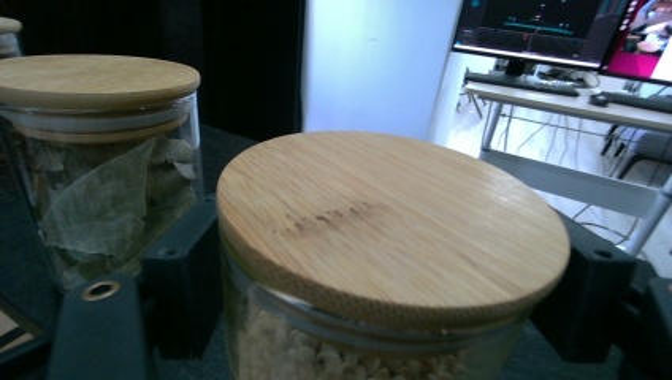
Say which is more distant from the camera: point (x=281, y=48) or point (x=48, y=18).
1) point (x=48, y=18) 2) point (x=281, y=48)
2)
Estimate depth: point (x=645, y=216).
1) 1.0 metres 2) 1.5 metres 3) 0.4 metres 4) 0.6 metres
2)
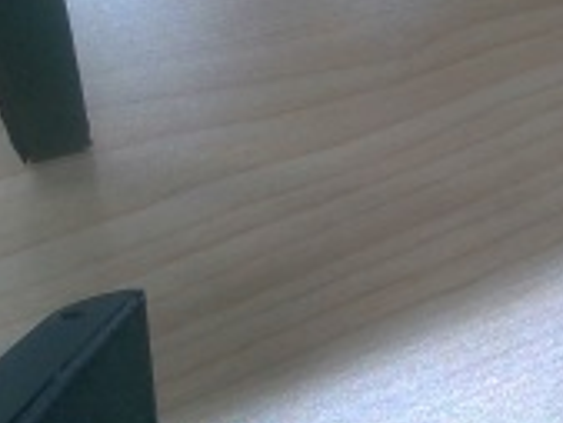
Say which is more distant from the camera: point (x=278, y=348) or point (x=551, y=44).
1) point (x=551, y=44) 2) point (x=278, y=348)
1)
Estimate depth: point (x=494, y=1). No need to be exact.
0.2 metres
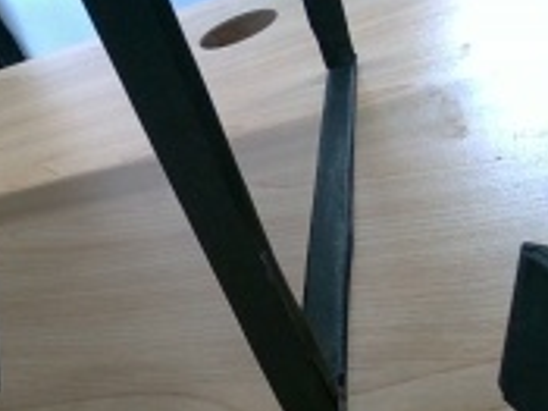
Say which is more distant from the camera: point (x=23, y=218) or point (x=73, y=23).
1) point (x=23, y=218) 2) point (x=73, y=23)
2)
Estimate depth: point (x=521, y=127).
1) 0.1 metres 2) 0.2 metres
2)
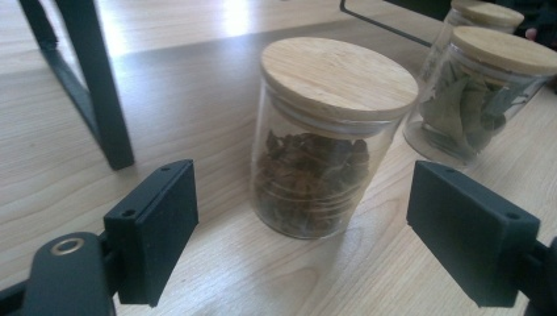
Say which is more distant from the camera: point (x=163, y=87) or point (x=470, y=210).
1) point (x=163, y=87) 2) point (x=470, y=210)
1)
